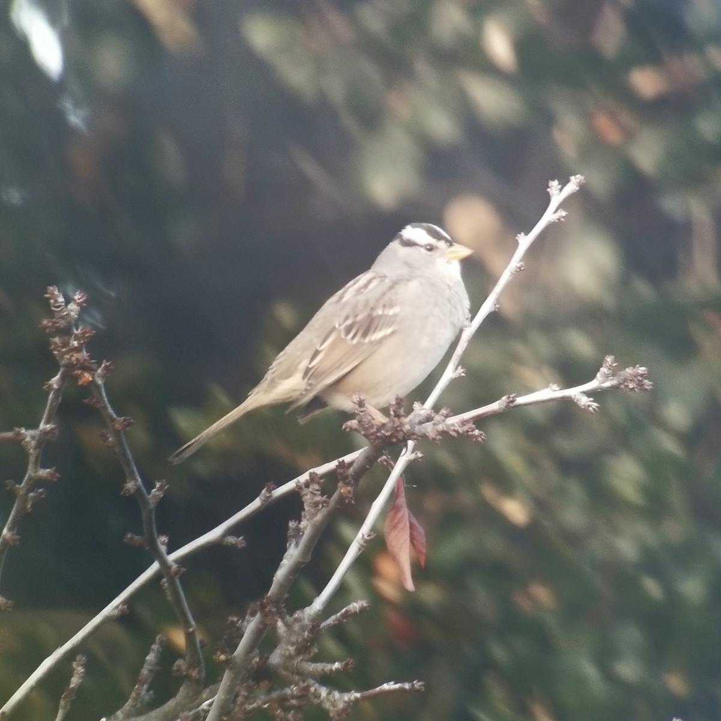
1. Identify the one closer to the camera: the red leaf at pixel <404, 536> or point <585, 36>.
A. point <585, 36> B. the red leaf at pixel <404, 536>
B. the red leaf at pixel <404, 536>
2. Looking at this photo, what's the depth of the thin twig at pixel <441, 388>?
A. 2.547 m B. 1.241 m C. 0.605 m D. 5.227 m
C. 0.605 m
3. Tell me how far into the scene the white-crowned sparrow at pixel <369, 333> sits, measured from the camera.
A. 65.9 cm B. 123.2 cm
A. 65.9 cm
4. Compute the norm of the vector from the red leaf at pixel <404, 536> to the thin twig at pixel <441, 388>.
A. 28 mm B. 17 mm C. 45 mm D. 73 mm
D. 73 mm
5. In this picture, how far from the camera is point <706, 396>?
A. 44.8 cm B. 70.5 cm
B. 70.5 cm
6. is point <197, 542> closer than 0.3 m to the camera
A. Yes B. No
B. No
